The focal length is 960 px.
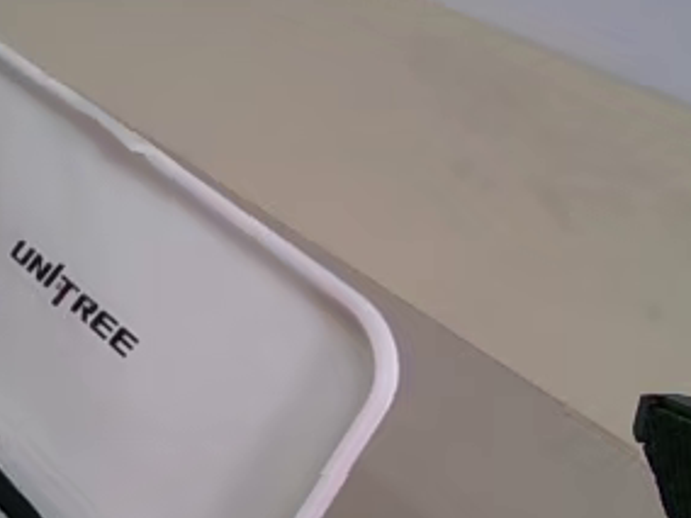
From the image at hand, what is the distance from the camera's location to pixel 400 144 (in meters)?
0.55

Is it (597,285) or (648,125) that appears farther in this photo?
(648,125)

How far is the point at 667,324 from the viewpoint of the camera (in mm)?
440

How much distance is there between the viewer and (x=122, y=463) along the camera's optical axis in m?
0.21

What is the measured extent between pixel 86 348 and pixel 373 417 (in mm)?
78

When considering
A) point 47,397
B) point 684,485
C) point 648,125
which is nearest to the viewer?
point 684,485

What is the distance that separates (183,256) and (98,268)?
0.083ft

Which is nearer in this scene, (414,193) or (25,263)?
(25,263)

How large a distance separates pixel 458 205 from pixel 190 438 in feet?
1.03

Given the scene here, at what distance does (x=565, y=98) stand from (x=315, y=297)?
0.51 meters

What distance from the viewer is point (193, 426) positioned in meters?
0.20

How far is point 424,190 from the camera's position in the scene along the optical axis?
19.85 inches

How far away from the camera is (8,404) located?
229mm

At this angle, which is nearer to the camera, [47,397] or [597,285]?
[47,397]

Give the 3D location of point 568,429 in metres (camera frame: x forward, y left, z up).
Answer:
(0.354, -0.081, -0.063)

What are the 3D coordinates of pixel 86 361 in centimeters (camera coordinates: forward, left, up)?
(22.1, 6.1, -2.4)

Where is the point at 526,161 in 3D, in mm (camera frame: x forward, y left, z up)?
(566, -102, 54)

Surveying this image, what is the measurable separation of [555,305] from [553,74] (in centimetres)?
32.1

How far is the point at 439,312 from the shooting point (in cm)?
40.7

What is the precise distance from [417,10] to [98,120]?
587 mm

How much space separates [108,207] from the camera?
223 mm

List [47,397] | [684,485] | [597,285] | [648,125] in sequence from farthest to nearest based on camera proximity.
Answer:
[648,125], [597,285], [47,397], [684,485]

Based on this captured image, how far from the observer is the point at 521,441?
13.44 inches
